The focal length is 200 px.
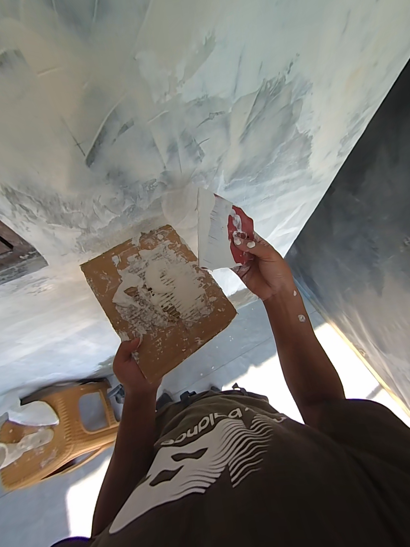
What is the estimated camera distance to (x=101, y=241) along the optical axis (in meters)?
0.448

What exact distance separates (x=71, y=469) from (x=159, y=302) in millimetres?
1300

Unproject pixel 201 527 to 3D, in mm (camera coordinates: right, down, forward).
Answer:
(-3, 207, 163)

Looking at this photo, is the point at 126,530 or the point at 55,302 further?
the point at 55,302

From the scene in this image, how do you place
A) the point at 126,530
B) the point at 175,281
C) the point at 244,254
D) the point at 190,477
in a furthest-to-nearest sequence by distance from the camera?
the point at 175,281, the point at 244,254, the point at 190,477, the point at 126,530

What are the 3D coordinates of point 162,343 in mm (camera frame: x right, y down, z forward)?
(-72, 118, 337)

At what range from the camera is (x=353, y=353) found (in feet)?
4.555

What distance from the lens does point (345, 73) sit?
15.67 inches

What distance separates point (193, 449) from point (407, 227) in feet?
3.037

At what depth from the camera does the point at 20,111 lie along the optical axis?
24.0 cm

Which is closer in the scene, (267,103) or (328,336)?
(267,103)

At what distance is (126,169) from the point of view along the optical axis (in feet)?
1.147

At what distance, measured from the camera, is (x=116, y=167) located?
1.119 feet

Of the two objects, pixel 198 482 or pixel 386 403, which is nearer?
pixel 198 482

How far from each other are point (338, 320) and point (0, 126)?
1.692 meters

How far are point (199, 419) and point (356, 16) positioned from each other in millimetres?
727

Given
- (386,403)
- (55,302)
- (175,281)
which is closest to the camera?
(175,281)

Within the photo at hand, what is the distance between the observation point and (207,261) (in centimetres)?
29.0

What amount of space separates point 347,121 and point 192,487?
76.9cm

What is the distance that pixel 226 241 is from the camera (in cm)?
31.4

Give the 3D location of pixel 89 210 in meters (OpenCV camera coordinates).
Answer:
(-0.217, -0.119, 0.377)

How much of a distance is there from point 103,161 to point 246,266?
0.294 meters

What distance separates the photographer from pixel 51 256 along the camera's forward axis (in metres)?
0.418
